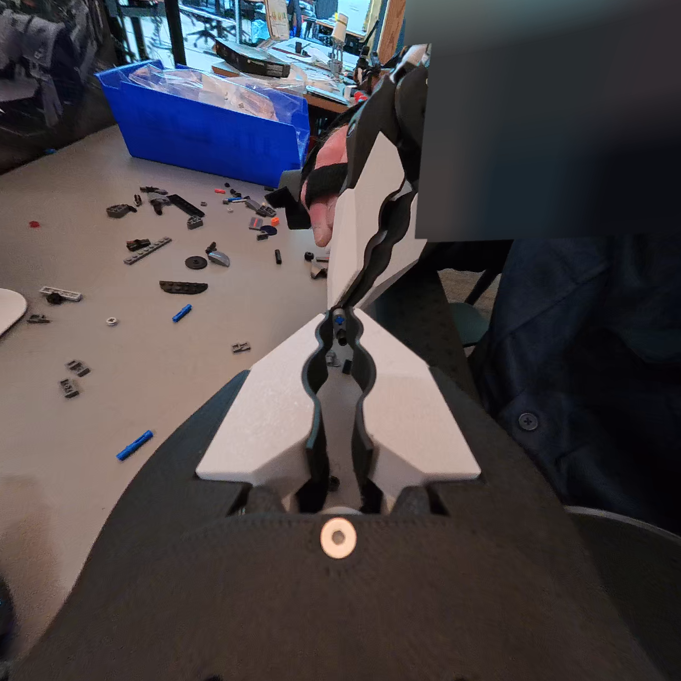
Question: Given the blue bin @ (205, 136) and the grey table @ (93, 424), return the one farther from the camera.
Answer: the blue bin

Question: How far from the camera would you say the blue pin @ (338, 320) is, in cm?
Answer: about 12.8cm

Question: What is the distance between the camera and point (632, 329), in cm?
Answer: about 19.4cm

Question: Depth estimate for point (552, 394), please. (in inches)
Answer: about 9.5in

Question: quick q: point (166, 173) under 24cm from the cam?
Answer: no

